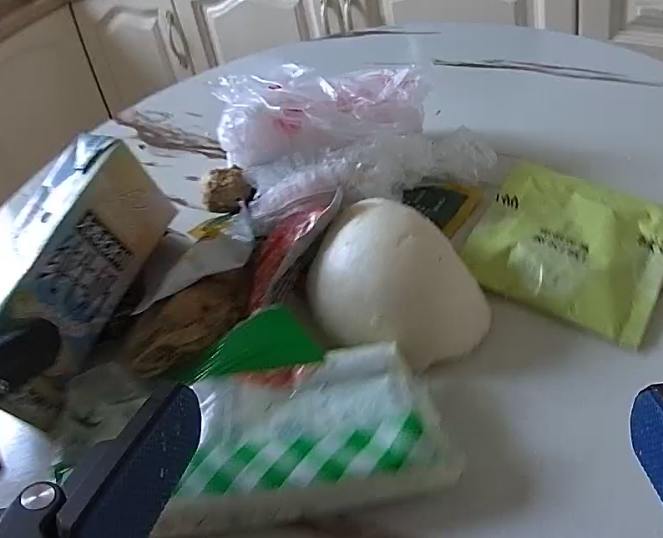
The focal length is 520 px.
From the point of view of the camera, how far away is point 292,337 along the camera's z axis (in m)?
0.178

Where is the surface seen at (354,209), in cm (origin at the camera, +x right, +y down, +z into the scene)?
(0.9, -2.3, 19.9)

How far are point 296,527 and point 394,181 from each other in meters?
0.146

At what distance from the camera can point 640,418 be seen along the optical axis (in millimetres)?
98

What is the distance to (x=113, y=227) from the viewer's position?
0.200 metres

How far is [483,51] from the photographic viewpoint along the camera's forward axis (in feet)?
1.216

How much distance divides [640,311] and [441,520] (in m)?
0.105

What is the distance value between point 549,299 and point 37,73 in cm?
135.0

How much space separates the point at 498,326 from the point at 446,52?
10.95 inches

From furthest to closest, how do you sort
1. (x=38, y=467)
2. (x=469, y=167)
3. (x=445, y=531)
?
(x=469, y=167) > (x=38, y=467) > (x=445, y=531)

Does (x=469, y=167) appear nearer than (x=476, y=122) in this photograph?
Yes

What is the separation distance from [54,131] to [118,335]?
1.247 m

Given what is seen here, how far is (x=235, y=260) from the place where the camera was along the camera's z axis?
195mm

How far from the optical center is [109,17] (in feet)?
3.570

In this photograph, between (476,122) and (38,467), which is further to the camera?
(476,122)

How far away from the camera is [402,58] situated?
38.6 centimetres

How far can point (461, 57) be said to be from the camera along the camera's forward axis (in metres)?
0.369

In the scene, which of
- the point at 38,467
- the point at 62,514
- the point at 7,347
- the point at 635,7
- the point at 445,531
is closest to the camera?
the point at 62,514

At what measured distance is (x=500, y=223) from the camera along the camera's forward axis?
211mm

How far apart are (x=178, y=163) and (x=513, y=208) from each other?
22.2 cm

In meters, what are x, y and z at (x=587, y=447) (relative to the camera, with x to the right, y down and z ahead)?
(0.077, 0.057, 0.140)

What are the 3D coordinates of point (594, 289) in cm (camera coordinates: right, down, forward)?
(9.7, 0.9, 17.5)

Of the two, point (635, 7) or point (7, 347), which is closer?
point (7, 347)
